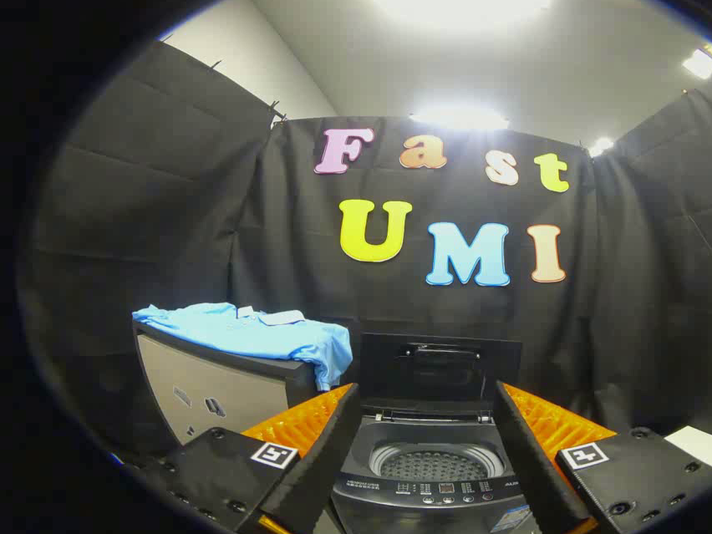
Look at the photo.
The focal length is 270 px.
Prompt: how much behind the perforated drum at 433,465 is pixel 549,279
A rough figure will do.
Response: 52 centimeters.

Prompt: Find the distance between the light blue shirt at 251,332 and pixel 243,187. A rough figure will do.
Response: 102 centimeters.

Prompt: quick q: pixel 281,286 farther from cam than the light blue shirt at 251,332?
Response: Yes.

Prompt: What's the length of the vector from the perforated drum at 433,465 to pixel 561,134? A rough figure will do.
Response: 341 centimeters.

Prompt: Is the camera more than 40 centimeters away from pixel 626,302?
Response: Yes.

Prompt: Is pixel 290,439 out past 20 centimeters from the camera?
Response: No.

